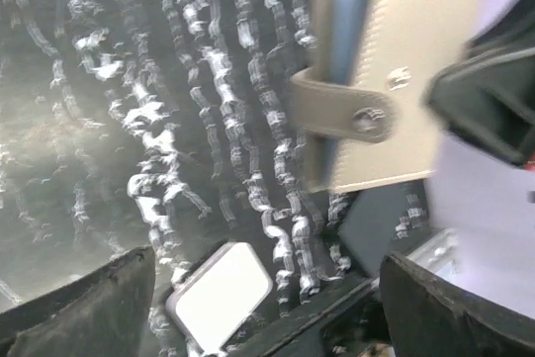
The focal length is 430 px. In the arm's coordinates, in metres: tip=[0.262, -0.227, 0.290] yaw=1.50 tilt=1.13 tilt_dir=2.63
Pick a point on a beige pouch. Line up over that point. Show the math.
Beige pouch: at (371, 114)
Where the gripper would land: (46, 247)
Offset right in the picture ≈ 0.044 m
Offset up in the picture ≈ 0.057 m
Picture right, in the arm's axes = (cos(yaw), sin(yaw)) = (cos(1.50), sin(1.50)) = (0.071, 0.997)
Picture up, in the arm's axes = (-sin(yaw), cos(yaw)) = (-0.997, 0.071)
Move = offset right · picture right + offset up · picture up = 0.044 · (0.071, 0.997) + 0.057 · (-0.997, 0.071) = (-0.054, 0.048) m
Goal = tip + move = (0.262, -0.227) + (-0.054, 0.048) = (0.208, -0.179) m
Length of the move = √((-0.054)² + 0.048²) = 0.072 m
Lined up before moving (within 0.02 m)? 0.072 ≥ 0.02, so no
